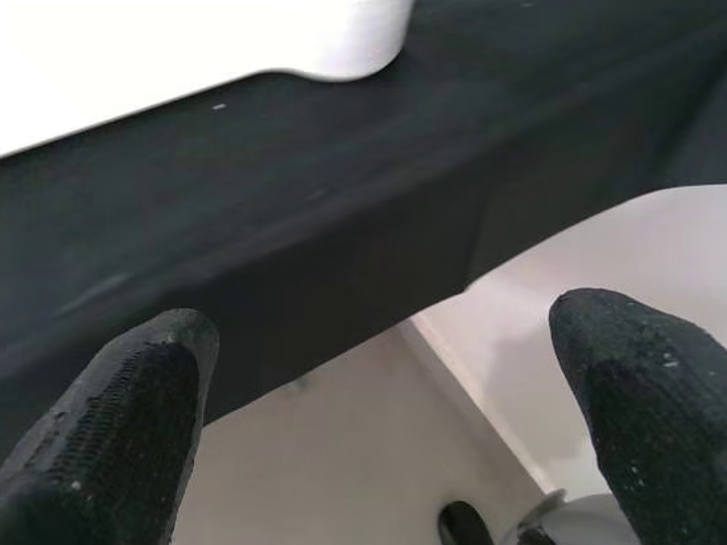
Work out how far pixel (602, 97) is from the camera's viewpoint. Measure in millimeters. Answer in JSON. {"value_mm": 236}
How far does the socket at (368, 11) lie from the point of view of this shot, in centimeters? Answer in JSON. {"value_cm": 20.0}
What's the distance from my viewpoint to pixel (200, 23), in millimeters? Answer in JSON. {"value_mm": 185}
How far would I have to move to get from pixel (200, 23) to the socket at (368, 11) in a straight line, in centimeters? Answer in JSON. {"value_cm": 6.2}
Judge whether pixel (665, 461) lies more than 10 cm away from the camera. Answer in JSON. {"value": false}
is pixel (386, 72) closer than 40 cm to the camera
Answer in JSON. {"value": true}
